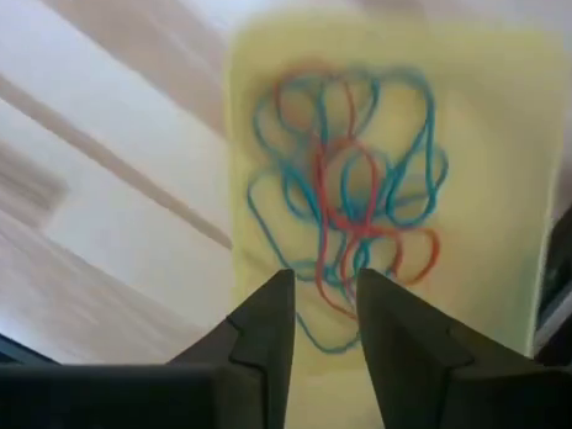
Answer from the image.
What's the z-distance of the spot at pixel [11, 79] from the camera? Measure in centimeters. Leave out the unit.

17.5

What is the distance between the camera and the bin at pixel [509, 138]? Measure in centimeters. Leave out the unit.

22.2

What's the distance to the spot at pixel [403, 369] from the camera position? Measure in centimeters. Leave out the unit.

7.5

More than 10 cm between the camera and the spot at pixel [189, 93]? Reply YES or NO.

YES

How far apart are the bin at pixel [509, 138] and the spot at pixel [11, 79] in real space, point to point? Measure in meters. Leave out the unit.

0.250

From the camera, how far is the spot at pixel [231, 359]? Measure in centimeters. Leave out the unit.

6.0

